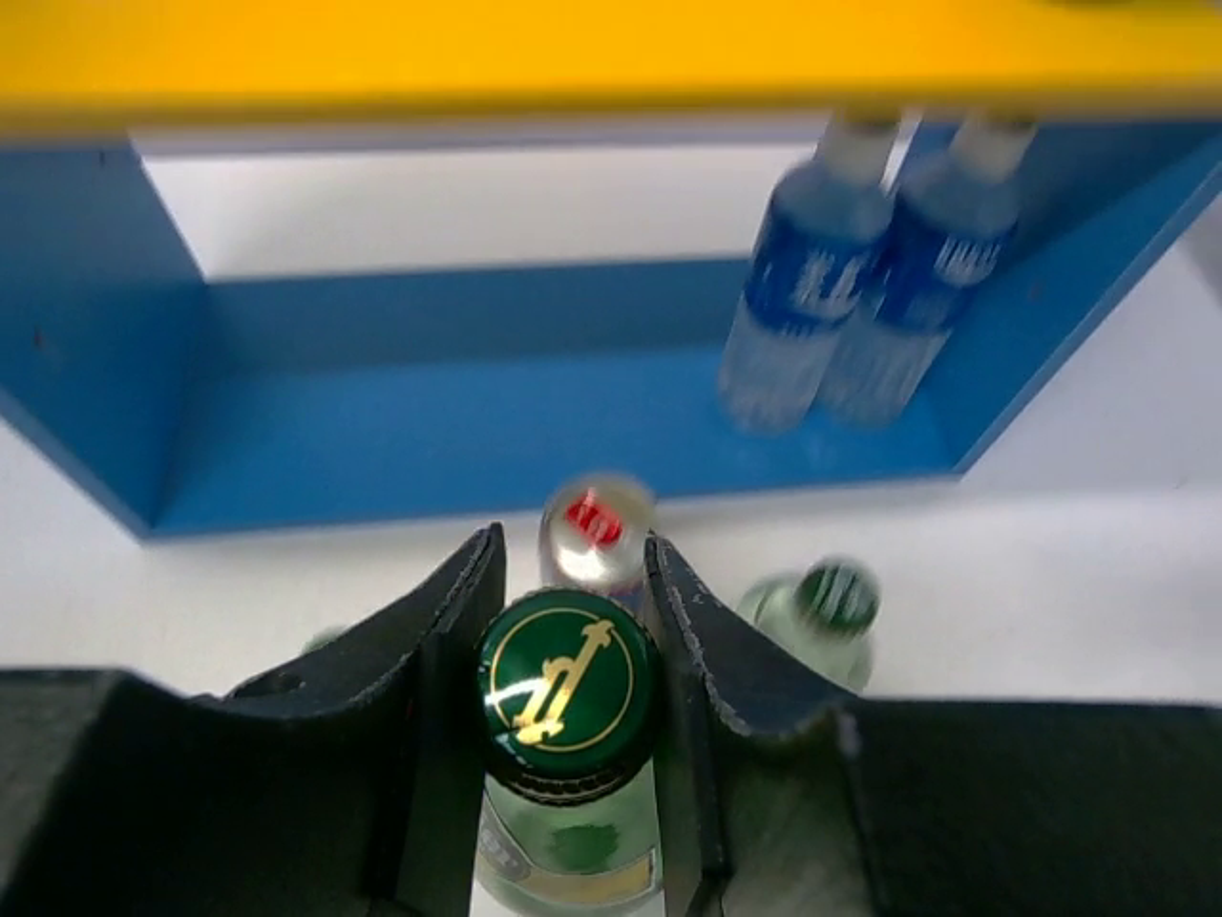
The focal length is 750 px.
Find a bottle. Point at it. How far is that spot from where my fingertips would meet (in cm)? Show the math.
Where the fingertips would meet: at (578, 552), depth ≈ 14.9 cm
Bottle: at (829, 209), depth ≈ 34.5 cm
Forward = object depth - fingertip depth = 34.5 - 14.9 = 19.6 cm
Right of the fingertips ≈ 10.8 cm
Down from the fingertips ≈ -13.5 cm
Distance = √(forward² + right² + down²) = √(19.6² + 10.8² + (-13.5)²) = 26.1 cm
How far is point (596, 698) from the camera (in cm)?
9.8
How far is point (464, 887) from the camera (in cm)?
11.3
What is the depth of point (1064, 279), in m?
0.365
